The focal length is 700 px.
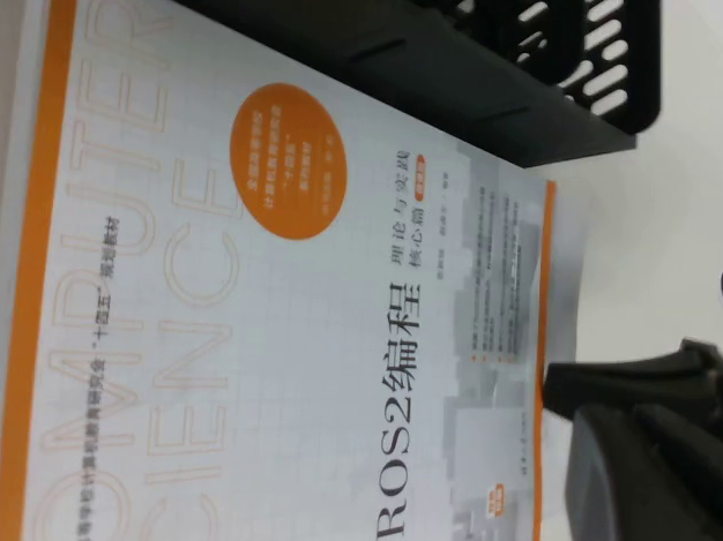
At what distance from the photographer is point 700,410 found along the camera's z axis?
0.336m

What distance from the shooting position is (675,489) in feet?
0.272

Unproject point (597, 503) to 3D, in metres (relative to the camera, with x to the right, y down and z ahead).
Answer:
(0.032, 0.032, 0.096)

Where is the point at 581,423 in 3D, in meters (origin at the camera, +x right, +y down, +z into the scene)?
(0.034, 0.024, 0.108)

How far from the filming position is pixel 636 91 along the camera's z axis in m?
0.393

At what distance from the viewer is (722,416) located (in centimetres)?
33.4

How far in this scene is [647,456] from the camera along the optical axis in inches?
3.58

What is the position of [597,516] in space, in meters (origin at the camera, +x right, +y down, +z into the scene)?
(0.033, 0.034, 0.097)

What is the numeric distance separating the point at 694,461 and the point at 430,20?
19.0 cm

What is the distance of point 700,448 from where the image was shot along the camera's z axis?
0.093 meters

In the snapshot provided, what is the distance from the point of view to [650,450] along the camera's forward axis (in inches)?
3.67

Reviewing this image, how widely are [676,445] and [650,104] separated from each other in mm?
338

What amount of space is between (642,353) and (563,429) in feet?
0.718

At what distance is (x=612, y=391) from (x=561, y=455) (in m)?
0.077

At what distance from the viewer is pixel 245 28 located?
254 mm

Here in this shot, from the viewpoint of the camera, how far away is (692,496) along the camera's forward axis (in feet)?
0.272
